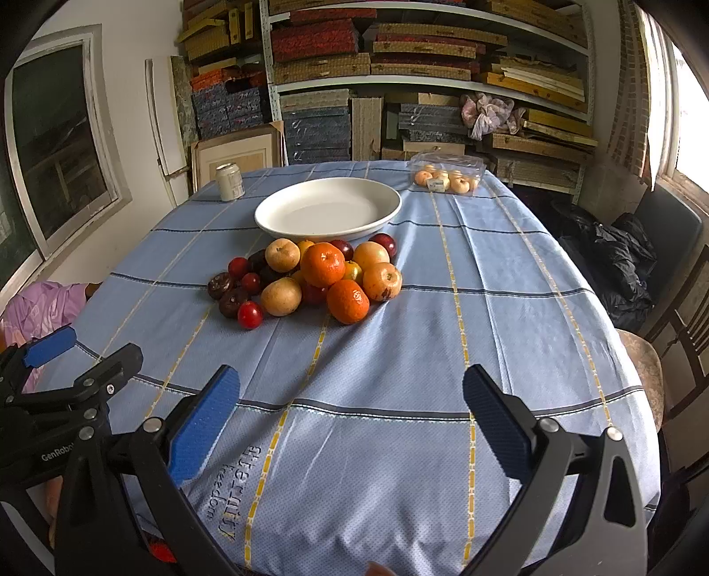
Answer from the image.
If I'm looking through this camera, how far away is the spot at x=518, y=329?
Answer: About 26.5 cm.
the depth at the spot at x=216, y=405?
Answer: 8.7 cm.
Tell me the distance from the viewpoint to the spot at x=304, y=307.
Answer: About 31.7 cm from the camera.
Relative to the camera, is the spot at x=565, y=166 nearer than the spot at x=426, y=248? (Y/N)
Answer: N
Please report the distance between the lens and the spot at x=382, y=240.
Answer: About 35.5 cm from the camera.
Depth to the spot at x=542, y=251, please.
Answer: I'd estimate 37.1 cm.
how far is the spot at x=426, y=248 from the spot at x=565, y=166 in real life
Answer: 149.9 cm or so.
Can you measure the spot at x=518, y=329 to the spot at x=542, y=251?
Answer: It comes to 20.2 cm.
